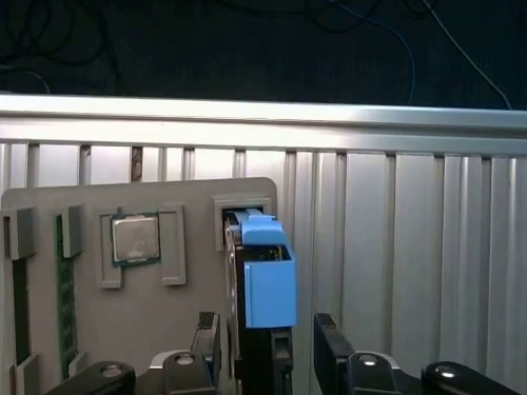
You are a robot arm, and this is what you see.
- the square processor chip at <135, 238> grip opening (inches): 1.3
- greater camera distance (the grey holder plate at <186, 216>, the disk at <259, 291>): grey holder plate
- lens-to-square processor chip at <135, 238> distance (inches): 12.0
